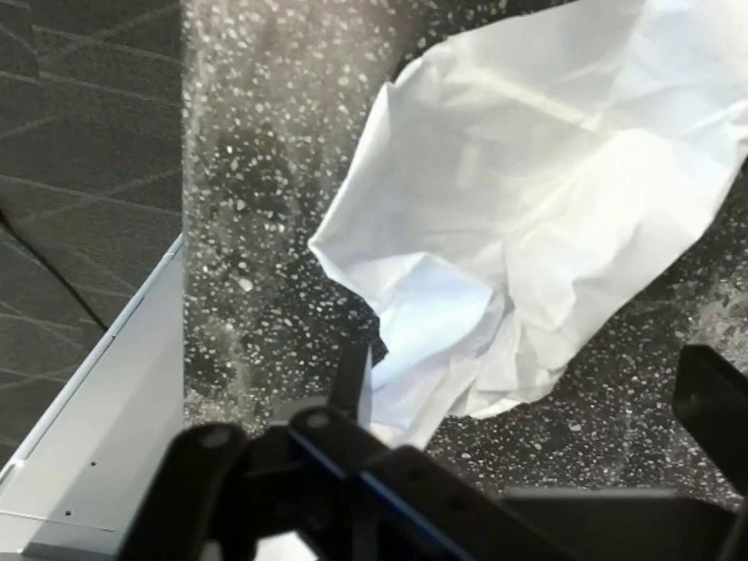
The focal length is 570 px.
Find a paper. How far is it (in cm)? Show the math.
Location: (534, 84)
Edges: (426, 52), (657, 275)
Size in pixels = √((657 - 426)² + (275 - 52)²) = 321 px
Physical size ≈ 9.0 cm
Depth = focal length × physical size / size in pixels = 570 × 9.0 / 321 = 16.0 cm
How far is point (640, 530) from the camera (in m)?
0.085
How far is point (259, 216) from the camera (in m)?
0.199
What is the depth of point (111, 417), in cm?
68.4
